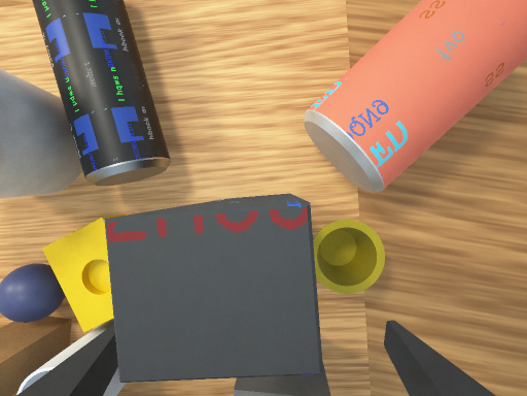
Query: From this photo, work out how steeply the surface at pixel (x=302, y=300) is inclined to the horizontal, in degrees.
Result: 0
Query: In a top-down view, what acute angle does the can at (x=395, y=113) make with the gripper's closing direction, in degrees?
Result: 44
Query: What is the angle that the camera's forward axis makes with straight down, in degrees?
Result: 4
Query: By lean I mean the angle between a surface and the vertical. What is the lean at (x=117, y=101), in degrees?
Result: 55
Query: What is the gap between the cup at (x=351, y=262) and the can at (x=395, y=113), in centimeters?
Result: 1.9
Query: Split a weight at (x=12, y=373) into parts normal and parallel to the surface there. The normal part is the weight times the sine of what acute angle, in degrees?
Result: 0
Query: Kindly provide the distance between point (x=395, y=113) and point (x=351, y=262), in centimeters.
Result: 10.6
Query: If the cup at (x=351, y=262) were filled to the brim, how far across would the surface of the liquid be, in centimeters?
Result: 3.6
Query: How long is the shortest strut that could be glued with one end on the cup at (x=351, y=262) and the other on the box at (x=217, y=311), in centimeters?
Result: 0.8
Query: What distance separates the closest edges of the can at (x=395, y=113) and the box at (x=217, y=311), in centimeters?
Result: 3.6
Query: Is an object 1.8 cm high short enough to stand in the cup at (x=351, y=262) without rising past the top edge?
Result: yes
